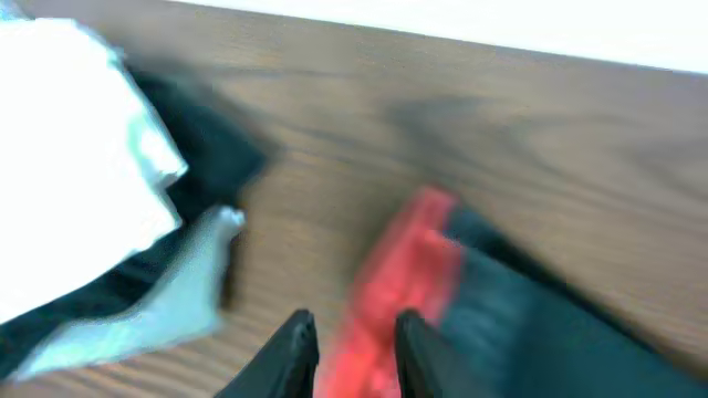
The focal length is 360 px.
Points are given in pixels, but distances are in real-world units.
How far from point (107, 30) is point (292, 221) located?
28.2cm

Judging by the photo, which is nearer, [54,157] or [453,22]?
[54,157]

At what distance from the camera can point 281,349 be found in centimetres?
6.9

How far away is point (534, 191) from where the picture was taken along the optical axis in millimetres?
280

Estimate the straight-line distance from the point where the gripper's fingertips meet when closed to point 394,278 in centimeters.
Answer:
16.5

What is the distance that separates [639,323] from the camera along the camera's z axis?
0.242 meters

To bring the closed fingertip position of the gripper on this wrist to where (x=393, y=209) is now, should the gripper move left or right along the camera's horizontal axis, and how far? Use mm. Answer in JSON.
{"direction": "right", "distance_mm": 29}

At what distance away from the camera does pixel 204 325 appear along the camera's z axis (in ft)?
0.742

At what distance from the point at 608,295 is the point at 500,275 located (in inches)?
2.98

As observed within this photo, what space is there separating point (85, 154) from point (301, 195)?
0.461 feet

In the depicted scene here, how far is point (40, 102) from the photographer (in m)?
0.186

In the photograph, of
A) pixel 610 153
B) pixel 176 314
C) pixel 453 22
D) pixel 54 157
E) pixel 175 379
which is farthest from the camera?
pixel 453 22

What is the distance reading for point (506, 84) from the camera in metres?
0.320

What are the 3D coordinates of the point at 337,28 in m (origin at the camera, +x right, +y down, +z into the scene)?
(-0.018, -0.168, 0.349)

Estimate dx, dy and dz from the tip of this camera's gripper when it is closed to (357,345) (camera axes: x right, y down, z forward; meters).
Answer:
(0.002, 0.064, 0.145)

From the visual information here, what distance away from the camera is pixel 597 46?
31.2 centimetres

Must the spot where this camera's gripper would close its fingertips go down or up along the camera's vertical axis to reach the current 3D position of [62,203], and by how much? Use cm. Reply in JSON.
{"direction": "up", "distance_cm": 3.2}

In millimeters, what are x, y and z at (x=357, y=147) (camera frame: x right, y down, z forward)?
(1, -43, 298)

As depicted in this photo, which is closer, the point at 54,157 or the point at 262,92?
the point at 54,157

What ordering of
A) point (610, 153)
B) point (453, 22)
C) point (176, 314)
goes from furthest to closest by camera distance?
point (453, 22), point (610, 153), point (176, 314)

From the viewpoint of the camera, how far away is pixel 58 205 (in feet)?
0.550

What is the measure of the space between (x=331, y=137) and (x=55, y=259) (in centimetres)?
19.8

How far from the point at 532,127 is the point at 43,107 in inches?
13.10

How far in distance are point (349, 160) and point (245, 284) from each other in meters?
0.124

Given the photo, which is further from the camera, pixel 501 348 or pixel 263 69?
pixel 263 69

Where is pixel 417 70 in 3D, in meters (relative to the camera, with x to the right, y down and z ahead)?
(0.055, -0.119, 0.327)

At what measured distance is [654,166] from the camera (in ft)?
0.941
